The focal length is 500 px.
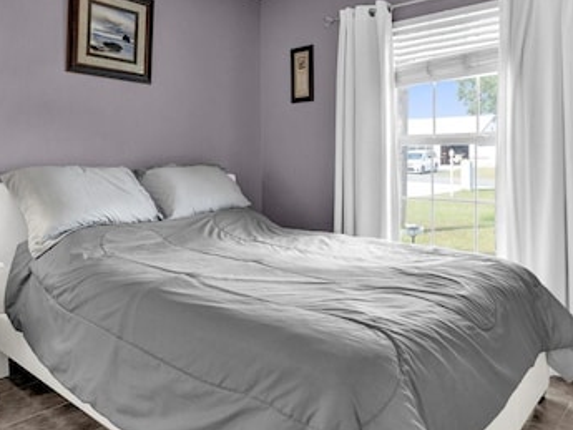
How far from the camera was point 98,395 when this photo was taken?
1783 millimetres

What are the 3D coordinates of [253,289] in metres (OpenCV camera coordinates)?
(-0.11, 0.25, 1.73)

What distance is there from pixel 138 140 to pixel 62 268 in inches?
54.8

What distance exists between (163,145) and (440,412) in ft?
8.77

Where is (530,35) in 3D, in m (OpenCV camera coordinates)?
(1.33, -0.98, 2.64)

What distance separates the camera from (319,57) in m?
3.71

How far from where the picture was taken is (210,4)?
12.0ft

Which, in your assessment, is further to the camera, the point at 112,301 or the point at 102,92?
the point at 102,92

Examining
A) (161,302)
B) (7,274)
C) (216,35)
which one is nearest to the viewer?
(161,302)

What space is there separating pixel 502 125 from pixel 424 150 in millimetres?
670

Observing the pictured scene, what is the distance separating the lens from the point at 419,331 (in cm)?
141

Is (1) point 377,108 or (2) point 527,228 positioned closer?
(2) point 527,228

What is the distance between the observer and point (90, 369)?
5.99ft

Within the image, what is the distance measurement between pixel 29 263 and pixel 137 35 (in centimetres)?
166

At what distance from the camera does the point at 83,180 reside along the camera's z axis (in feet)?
8.53

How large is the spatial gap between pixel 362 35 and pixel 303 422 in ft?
9.14

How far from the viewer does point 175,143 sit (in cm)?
353

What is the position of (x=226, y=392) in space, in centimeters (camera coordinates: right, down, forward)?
(-16, 45, 135)

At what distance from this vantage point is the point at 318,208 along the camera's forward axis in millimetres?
3856

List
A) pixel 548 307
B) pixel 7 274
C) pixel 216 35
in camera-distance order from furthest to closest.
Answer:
1. pixel 216 35
2. pixel 7 274
3. pixel 548 307

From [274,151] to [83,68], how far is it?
1647 millimetres

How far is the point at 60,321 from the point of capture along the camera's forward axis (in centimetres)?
202

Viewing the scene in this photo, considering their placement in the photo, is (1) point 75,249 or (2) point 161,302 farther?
(1) point 75,249
